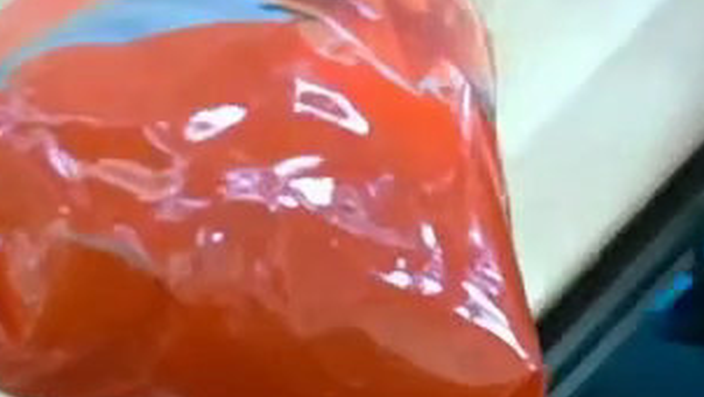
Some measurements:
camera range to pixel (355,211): 7.1 cm.
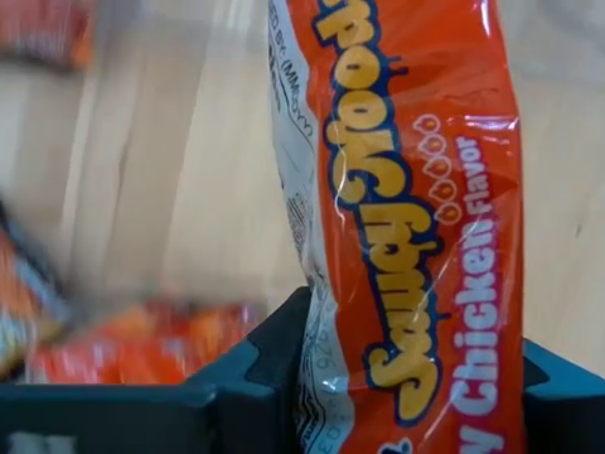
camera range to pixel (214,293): 34.6 cm.
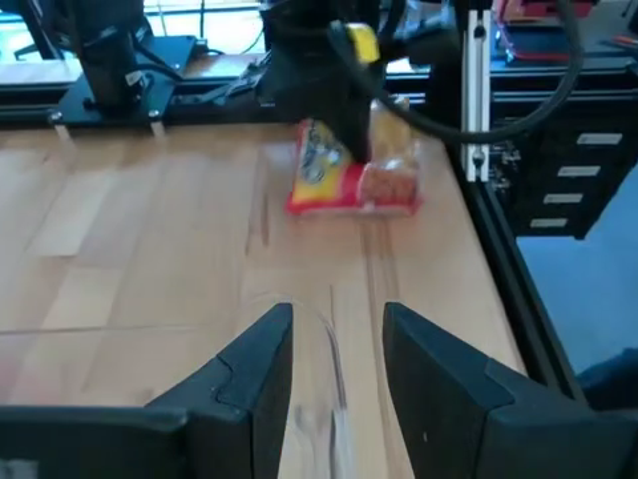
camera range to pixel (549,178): 52.5 cm.
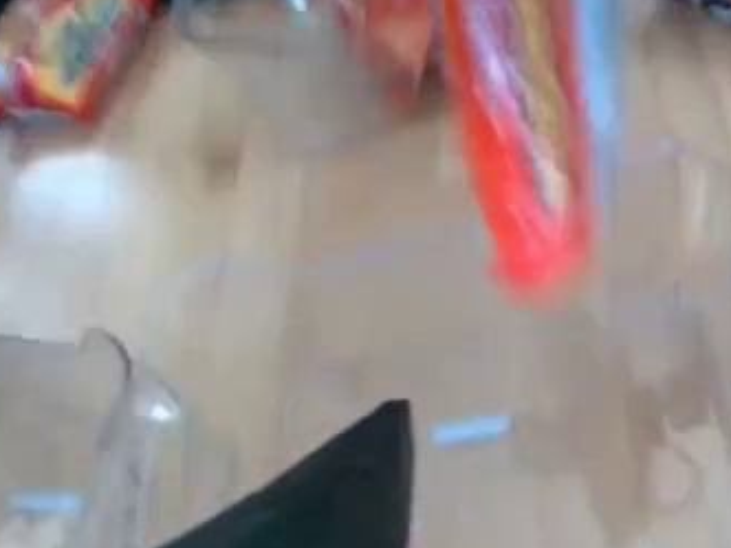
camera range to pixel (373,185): 47.8 cm.
